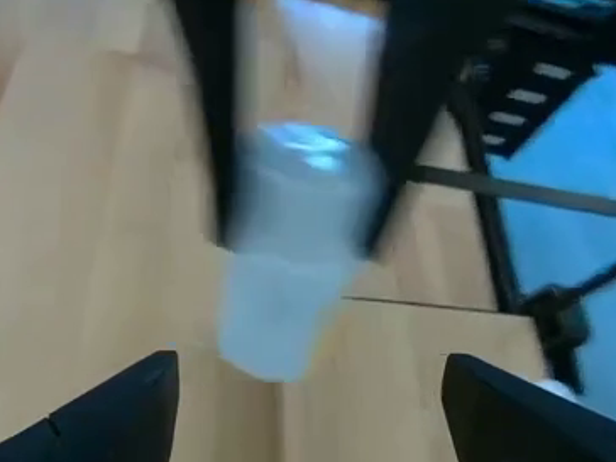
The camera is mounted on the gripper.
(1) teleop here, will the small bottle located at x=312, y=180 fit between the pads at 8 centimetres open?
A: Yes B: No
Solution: A: Yes
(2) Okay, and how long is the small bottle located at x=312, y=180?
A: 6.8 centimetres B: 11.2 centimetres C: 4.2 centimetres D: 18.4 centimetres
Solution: A: 6.8 centimetres
